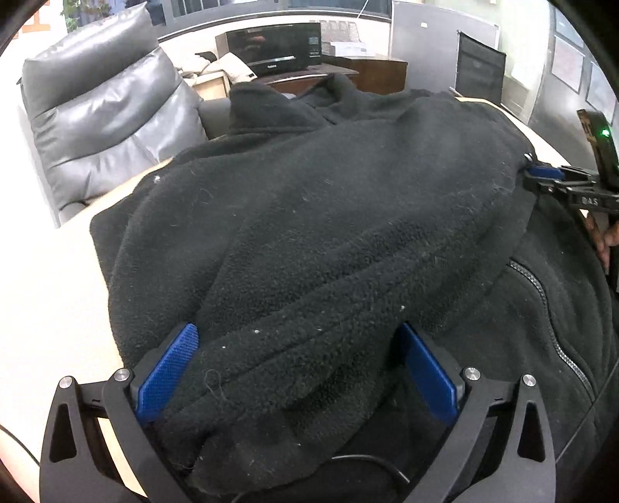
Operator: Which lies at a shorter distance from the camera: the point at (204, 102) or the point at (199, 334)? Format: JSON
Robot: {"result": "point at (199, 334)"}
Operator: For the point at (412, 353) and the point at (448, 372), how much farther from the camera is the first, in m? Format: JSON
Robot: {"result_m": 0.02}
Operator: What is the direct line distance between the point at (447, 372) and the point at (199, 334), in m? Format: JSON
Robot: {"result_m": 0.11}
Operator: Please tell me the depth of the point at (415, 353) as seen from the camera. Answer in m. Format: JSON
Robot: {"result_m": 0.08}
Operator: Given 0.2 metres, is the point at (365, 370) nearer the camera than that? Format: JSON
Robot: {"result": true}
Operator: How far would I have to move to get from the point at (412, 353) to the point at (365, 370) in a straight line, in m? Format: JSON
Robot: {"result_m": 0.02}
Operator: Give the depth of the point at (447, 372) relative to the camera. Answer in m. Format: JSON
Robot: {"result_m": 0.06}
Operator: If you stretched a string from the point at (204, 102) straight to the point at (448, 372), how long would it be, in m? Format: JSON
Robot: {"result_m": 1.08}
